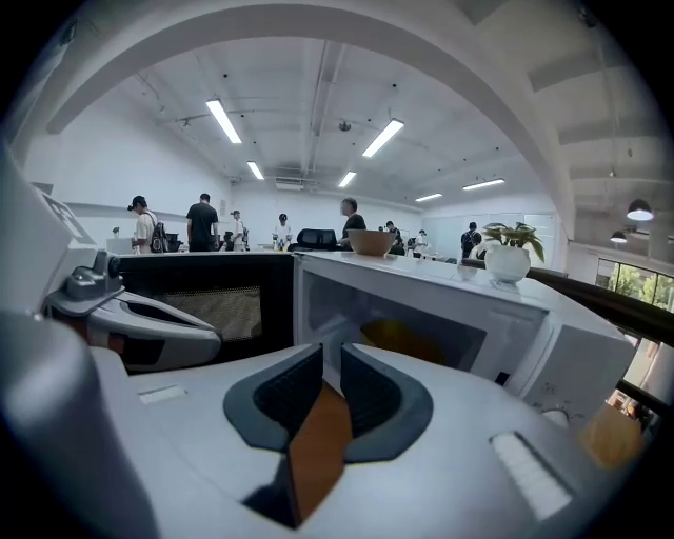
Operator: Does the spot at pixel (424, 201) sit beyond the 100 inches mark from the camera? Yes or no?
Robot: yes
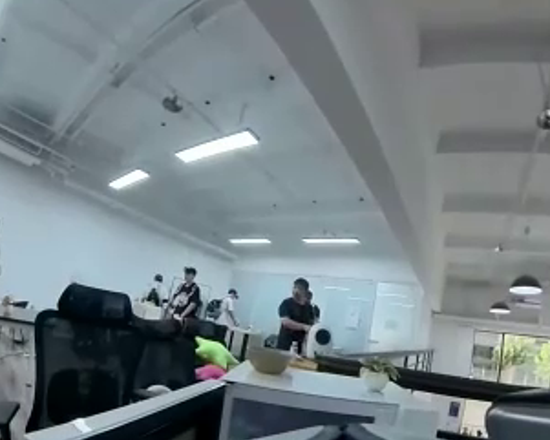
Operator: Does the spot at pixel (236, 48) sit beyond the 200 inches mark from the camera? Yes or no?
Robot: no
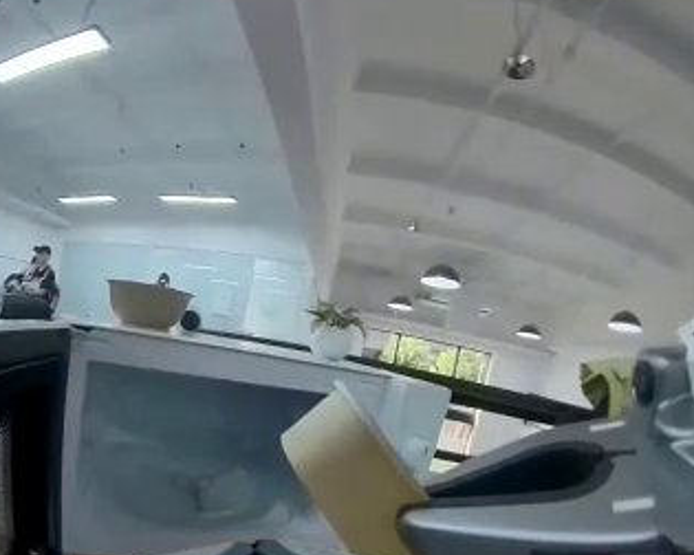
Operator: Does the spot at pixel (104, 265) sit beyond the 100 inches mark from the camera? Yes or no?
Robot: yes
